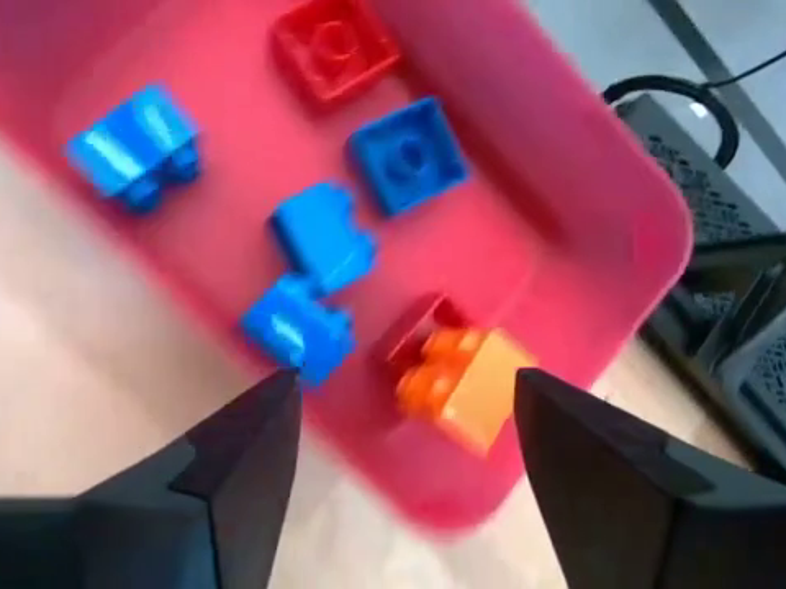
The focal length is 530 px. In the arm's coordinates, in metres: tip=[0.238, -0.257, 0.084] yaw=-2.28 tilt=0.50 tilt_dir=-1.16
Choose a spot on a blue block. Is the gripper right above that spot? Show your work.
Blue block: pixel (405, 149)
Spot straight below the gripper: (332, 368)
Gap right in the picture ≈ 0.021 m
Gap up in the picture ≈ 0.076 m
Picture right, in the arm's axes = (cos(yaw), sin(yaw)) = (cos(-2.28), sin(-2.28)) = (-0.651, -0.759)
Picture up, in the arm's axes = (-sin(yaw), cos(yaw)) = (0.759, -0.651)
Move = gap right × picture right + gap up × picture up = 0.021 × (-0.651, -0.759) + 0.076 × (0.759, -0.651) = (0.044, -0.065) m
Goal = tip + move = (0.238, -0.257) + (0.044, -0.065) = (0.282, -0.322) m
Distance to move = √(0.044² + (-0.065)²) = 0.078 m
Lined up (within 0.02 m)? 0.078 ≥ 0.02, so no
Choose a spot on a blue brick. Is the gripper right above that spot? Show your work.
Blue brick: pixel (298, 329)
Spot straight below the gripper: (332, 368)
Gap right in the picture ≈ -0.016 m
Gap up in the picture ≈ 0.014 m
Picture right, in the arm's axes = (cos(yaw), sin(yaw)) = (cos(-2.28), sin(-2.28)) = (-0.651, -0.759)
Picture up, in the arm's axes = (-sin(yaw), cos(yaw)) = (0.759, -0.651)
Move = gap right × picture right + gap up × picture up = -0.016 × (-0.651, -0.759) + 0.014 × (0.759, -0.651) = (0.021, 0.003) m
Goal = tip + move = (0.238, -0.257) + (0.021, 0.003) = (0.259, -0.254) m
Distance to move = √(0.021² + 0.003²) = 0.021 m
Lined up (within 0.02 m)? 0.021 ≥ 0.02, so no
